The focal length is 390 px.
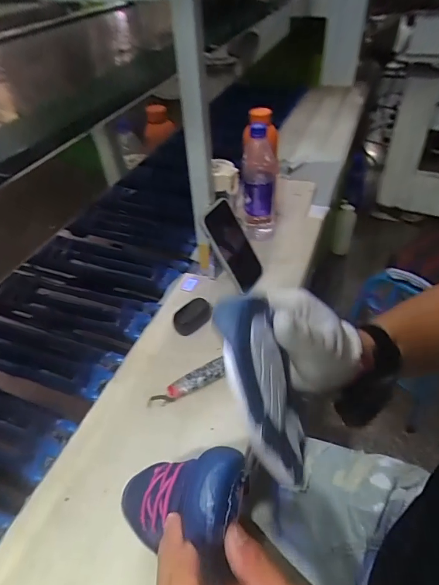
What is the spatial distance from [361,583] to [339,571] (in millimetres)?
33

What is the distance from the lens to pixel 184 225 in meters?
0.94

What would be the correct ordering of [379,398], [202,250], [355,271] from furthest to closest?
[355,271], [202,250], [379,398]

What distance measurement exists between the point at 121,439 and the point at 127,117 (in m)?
0.64

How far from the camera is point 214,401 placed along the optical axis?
535mm

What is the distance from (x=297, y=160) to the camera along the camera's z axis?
1.06m

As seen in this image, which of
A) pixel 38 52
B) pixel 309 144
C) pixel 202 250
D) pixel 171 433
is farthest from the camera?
pixel 309 144

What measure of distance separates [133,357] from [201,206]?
0.27 meters

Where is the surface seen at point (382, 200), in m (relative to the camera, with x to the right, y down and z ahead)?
(0.859, -0.486, 2.043)

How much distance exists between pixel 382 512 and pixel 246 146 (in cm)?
61.4

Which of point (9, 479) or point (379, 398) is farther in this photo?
point (9, 479)

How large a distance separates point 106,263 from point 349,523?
2.368ft

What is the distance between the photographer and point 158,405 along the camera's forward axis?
543 mm

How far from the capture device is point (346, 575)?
511mm

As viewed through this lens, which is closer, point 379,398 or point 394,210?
point 379,398

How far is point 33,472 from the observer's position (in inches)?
21.84

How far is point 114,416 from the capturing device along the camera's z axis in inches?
20.74

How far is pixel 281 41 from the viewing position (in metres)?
1.21

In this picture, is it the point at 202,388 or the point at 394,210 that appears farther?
the point at 394,210

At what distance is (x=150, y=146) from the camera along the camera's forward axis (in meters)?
0.88

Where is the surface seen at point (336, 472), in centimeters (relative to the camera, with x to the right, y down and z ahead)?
(17.5, 27.1, 58.2)

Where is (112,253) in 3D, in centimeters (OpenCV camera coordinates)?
(-25.7, -9.4, 93.5)

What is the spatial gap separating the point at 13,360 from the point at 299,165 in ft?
2.73
